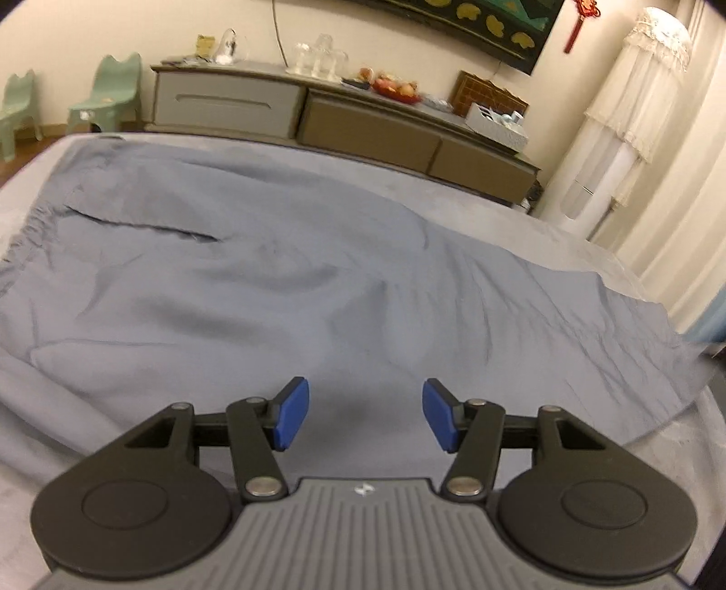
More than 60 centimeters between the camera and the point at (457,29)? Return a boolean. True
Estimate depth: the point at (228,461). ~13.2 centimeters.
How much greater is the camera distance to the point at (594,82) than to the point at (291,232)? ~107.0 centimeters.
